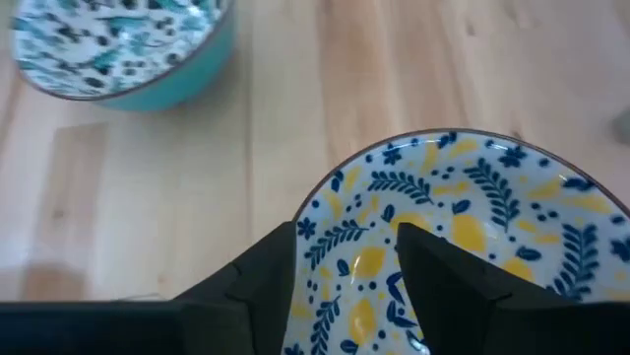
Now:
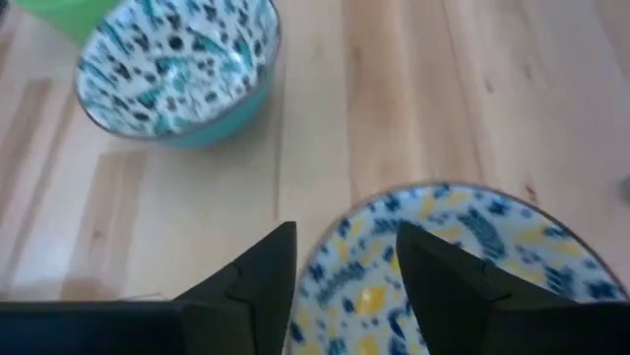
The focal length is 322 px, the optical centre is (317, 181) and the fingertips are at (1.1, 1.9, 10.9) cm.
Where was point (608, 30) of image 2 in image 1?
out of view
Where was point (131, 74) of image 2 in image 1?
[78, 36]
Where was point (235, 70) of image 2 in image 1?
[198, 29]
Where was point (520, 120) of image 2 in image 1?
[505, 63]
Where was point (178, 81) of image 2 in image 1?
[135, 43]
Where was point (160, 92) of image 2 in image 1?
[115, 56]
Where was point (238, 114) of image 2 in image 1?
[196, 69]
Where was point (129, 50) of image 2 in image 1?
[74, 9]
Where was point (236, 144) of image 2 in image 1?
[200, 108]
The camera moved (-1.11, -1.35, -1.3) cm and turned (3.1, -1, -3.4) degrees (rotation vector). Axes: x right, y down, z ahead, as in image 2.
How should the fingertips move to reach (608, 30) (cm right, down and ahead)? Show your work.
Same point in image 1: out of view, so can't triangulate
Depth by eye ~ 21.3 cm
Right of the camera ~ 19.4 cm
Down from the camera ~ -10.1 cm
From the fingertips = (right, down, depth) - fingertips = (19.4, -10.1, 21.3) - (1.1, 1.9, 10.9) = (18.3, -12.0, 10.4) cm
Between the fingers? no
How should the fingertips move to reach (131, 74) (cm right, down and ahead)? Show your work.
Same point in image 1: (78, 36)
Lens distortion: small
Without the rotation = (78, 36) rotated by (-3.1, 1, 3.4) degrees = (100, 45)
Shift in x = 100 - 131 = -31 px
Pixels from centre = 100 - 317 = -217 px
Depth = (focal length * move right - pixels from centre * move ahead) / shift = (322 * (-1.11) - (-217) * (-1.3)) / (-31) = (-357.42 - 282.1) / (-31) = -639.52 / (-31) = 20.6 cm
Right of the camera ~ -12.1 cm
Down from the camera ~ -6.9 cm
From the fingertips = (right, down, depth) - fingertips = (-12.1, -6.9, 20.6) - (1.1, 1.9, 10.9) = (-13.2, -8.8, 9.7) cm
Between the fingers? no
